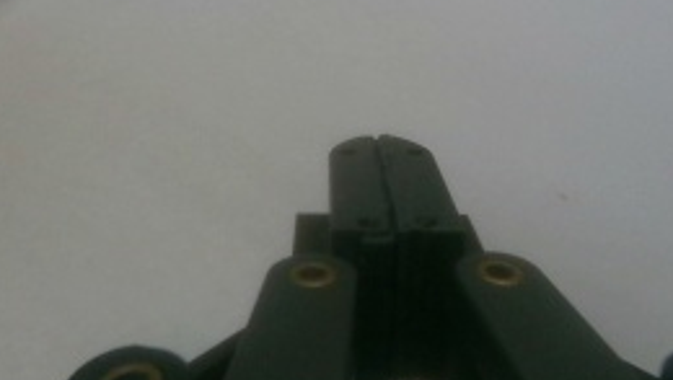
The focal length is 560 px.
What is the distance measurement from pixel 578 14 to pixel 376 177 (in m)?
0.222

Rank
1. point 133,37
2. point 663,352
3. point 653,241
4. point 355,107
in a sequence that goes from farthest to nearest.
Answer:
point 133,37 > point 355,107 > point 653,241 > point 663,352

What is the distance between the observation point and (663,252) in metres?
0.200

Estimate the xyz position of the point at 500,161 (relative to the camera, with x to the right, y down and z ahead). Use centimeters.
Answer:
(6.4, -1.1, 22.1)

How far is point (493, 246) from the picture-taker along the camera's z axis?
0.200 metres

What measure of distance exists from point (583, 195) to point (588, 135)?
30mm

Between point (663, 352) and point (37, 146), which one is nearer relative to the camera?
point (663, 352)

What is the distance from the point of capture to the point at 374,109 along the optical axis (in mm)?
235

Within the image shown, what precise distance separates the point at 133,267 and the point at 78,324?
24 millimetres

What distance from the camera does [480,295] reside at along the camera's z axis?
0.069 m

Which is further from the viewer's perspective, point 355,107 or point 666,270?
point 355,107

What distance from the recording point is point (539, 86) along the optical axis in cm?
24.4

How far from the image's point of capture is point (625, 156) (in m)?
0.223

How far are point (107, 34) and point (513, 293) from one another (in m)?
0.245

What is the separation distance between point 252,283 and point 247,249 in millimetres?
13

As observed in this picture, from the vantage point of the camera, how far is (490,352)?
63 millimetres

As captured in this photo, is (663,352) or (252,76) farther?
(252,76)

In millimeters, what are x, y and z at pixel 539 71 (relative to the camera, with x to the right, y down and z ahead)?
(91, -53, 249)

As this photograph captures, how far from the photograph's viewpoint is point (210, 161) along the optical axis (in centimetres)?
21.9

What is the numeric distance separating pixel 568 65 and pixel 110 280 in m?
0.209

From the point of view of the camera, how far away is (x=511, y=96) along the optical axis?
24.0 centimetres

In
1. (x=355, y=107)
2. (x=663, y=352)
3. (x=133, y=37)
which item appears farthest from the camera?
(x=133, y=37)

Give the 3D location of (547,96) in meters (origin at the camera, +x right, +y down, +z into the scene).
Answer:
(0.090, -0.040, 0.241)
